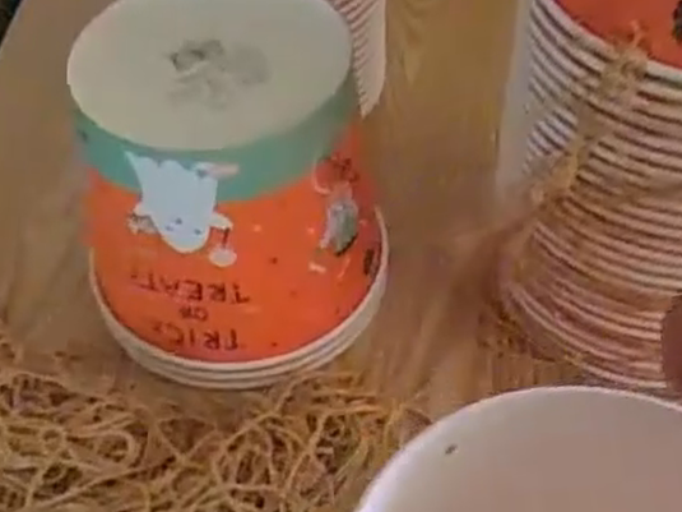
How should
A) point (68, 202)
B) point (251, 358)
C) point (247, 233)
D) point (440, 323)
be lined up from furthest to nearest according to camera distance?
point (68, 202), point (440, 323), point (251, 358), point (247, 233)

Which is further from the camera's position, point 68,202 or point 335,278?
point 68,202

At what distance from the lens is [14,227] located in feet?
1.844

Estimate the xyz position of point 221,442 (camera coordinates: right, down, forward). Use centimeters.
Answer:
(-5.5, 8.6, 44.0)

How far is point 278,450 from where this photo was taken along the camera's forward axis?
0.440 m

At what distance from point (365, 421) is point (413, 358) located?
58mm

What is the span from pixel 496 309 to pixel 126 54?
0.232m

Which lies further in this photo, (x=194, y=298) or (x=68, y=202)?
(x=68, y=202)

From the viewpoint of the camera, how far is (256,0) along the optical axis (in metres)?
0.464

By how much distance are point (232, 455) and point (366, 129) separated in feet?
0.866

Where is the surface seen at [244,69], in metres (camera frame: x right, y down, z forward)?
(-0.044, -0.085, 0.437)

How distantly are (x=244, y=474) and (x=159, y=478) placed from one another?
38 millimetres

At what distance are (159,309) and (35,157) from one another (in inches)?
7.12

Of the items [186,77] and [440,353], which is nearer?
[186,77]

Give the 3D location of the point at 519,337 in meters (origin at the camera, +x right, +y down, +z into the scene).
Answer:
(0.093, 0.043, 0.507)

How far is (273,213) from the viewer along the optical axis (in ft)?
1.374

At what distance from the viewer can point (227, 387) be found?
468 mm

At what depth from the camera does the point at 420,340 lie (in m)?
0.509

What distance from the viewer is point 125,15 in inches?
17.93

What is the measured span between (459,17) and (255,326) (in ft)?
1.077

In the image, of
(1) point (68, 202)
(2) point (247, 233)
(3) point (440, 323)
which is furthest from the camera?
(1) point (68, 202)

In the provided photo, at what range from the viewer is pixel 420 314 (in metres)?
0.517

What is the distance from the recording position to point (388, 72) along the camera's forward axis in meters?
0.649
